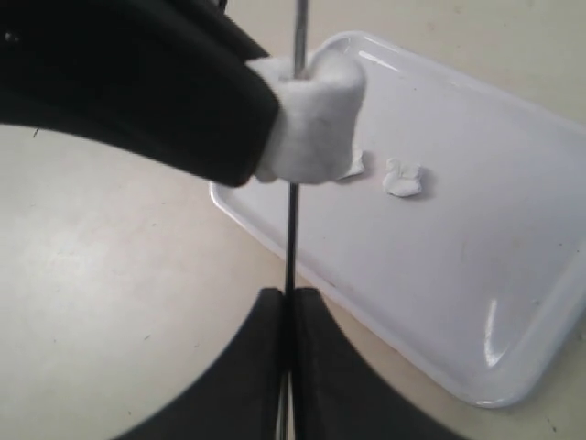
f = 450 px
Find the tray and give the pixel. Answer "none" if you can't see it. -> (x=514, y=276)
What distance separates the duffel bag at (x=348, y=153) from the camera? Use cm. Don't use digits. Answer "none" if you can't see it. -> none
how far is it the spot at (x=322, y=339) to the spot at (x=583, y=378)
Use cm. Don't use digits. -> Twenty-four centimetres.
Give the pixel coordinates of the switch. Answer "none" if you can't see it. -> none
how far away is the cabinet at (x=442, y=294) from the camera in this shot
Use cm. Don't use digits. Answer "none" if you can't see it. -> none
